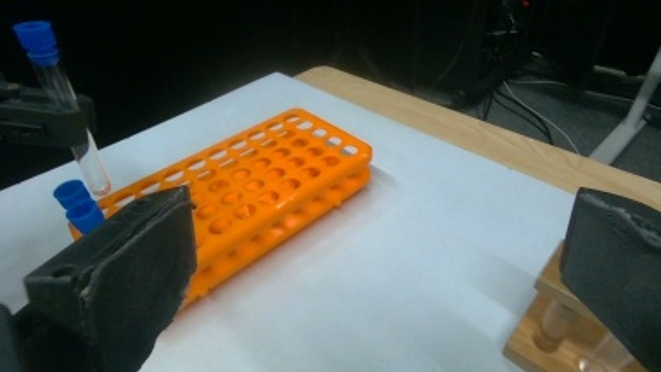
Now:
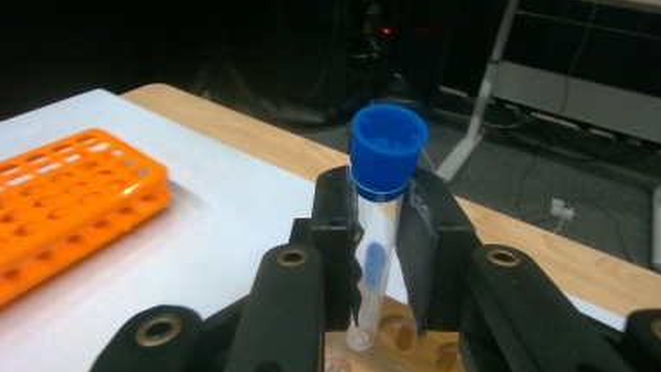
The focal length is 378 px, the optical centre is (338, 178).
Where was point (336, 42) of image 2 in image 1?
[474, 19]
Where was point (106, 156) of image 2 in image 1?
[313, 134]
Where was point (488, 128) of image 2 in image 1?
[655, 112]
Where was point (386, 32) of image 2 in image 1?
[526, 4]
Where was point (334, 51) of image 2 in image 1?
[471, 28]
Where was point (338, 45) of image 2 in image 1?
[476, 22]
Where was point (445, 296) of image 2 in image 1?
on the gripper
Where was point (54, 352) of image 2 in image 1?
[296, 310]
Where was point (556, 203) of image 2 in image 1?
out of view
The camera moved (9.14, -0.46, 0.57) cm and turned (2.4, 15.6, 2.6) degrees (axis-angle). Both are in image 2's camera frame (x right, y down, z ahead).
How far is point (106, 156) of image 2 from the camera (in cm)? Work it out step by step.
Same point in image 1: (313, 134)
Lens distortion: small
With the camera's turn undone = (313, 134) rotated by (-2.4, -15.6, -2.6) degrees = (204, 152)
Parallax in x = 204 − 106 = 98 px
Pixels from centre = 204 − 338 = -134 px
Depth = (focal length × move right − pixels from centre × move ahead) / parallax = (378 × 9.14 − (-134) × 0.57) / 98 = (3454.92 − (-76.38)) / 98 = 3531.3 / 98 = 36.0 cm
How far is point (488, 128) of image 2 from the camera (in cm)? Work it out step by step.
Same point in image 1: (655, 112)
Lens distortion: small
With the camera's turn undone = (655, 112) rotated by (-2.4, -15.6, -2.6) degrees = (506, 127)
Parallax in x = 506 − 488 = 18 px
Pixels from centre = 506 − 338 = 168 px
Depth = (focal length × move right − pixels from centre × move ahead) / parallax = (378 × 9.14 − 168 × 0.57) / 18 = (3454.92 − 95.76) / 18 = 3359.16 / 18 = 186.6 cm
